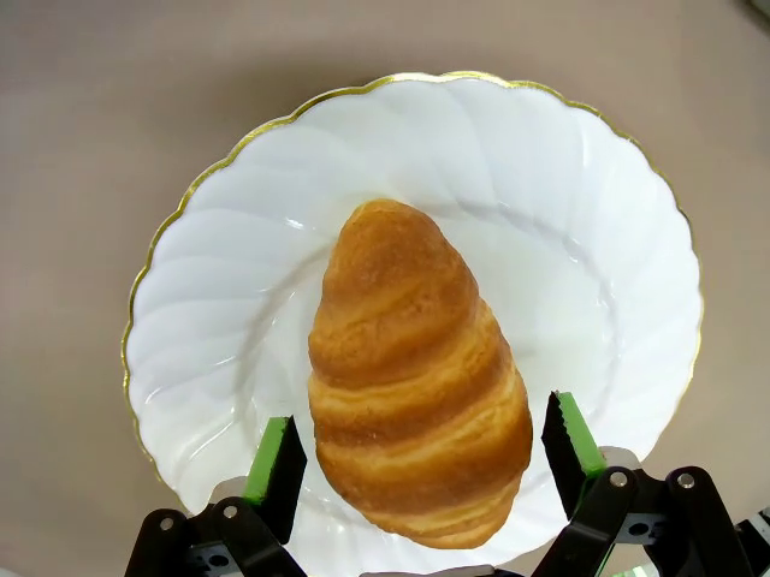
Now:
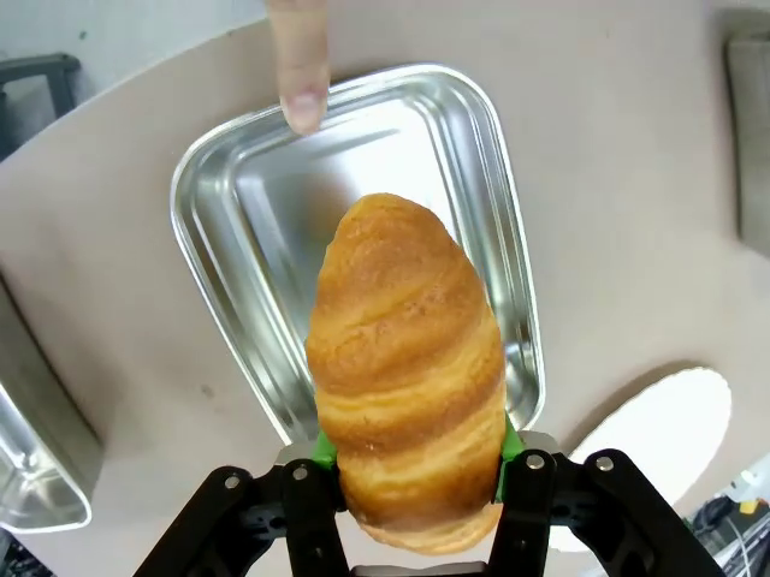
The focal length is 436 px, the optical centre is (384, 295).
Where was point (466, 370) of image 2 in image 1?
moved
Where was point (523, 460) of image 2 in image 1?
on the gripper
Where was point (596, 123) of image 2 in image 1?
out of view
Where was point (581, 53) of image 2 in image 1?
out of view
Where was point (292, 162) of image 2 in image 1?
out of view
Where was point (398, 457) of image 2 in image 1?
moved
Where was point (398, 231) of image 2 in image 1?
moved
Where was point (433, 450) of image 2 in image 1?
moved
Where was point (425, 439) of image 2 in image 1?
moved
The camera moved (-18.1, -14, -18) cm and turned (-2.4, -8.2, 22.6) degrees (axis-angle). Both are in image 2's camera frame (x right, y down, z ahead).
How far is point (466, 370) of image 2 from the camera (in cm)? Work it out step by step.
Same point in image 1: it moved, so can't triangulate
Depth ≈ 10.2 cm
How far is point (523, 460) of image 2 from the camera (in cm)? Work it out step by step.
Same point in image 1: it moves with the camera, so can't triangulate
Depth ≈ 10.1 cm
